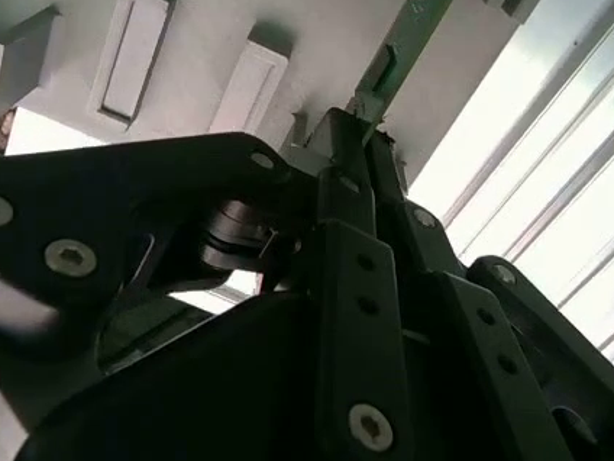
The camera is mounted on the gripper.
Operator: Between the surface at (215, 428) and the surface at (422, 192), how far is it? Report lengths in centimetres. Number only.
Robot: 20.8
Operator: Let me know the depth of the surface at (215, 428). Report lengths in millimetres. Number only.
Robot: 66
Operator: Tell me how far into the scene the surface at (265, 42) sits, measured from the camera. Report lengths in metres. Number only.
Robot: 0.214
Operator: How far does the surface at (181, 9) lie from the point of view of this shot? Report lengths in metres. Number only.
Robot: 0.209
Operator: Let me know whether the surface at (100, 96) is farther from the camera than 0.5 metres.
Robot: No.
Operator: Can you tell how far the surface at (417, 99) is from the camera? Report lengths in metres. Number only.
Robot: 0.226
